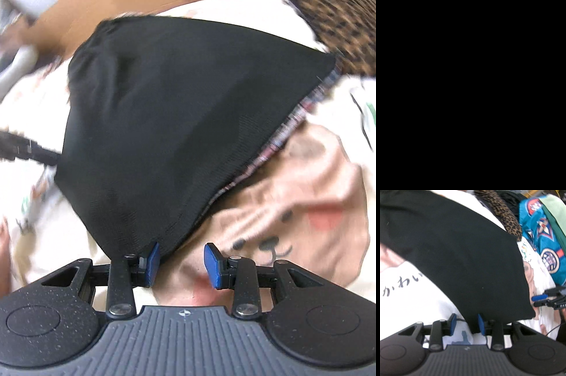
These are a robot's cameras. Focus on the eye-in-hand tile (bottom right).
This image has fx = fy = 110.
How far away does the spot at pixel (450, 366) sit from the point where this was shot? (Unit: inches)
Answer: roughly 1.7 in
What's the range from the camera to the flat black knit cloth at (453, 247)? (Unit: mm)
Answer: roughly 199 mm
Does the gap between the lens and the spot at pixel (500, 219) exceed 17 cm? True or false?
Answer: true
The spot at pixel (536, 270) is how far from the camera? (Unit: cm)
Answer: roughly 46.6 cm
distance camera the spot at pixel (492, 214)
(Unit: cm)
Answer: roughly 41.8 cm
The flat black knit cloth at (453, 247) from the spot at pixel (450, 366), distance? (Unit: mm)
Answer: roughly 196 mm
